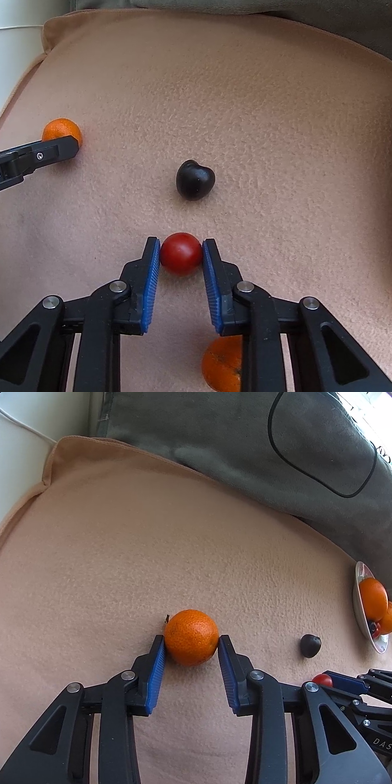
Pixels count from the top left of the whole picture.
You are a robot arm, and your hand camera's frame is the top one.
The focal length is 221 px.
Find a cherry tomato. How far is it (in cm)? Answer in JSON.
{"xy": [180, 259], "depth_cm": 11.0}
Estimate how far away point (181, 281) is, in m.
0.13
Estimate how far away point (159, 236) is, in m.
0.14
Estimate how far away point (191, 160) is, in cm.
13.5
